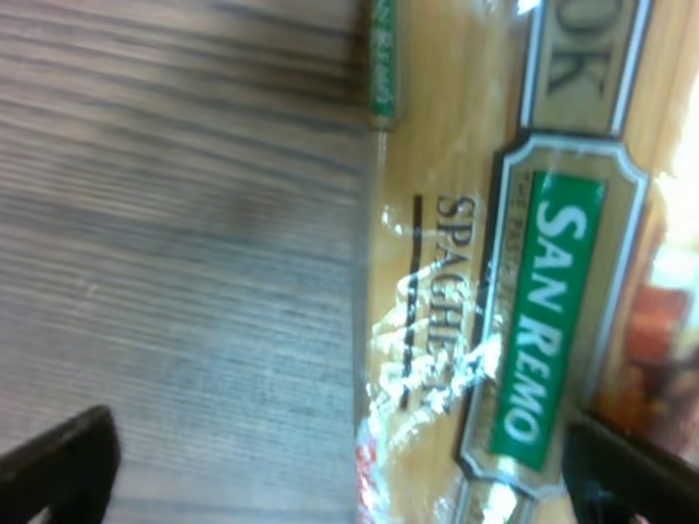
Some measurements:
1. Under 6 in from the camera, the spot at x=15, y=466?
yes
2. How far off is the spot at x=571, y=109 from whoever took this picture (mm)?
That's 79 mm.
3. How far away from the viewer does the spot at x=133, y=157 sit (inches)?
Roughly 4.9 in.
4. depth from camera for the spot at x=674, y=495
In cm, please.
Roughly 6.5 cm.
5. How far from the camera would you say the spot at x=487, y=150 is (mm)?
Somewhere near 86 mm.
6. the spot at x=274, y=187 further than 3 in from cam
yes
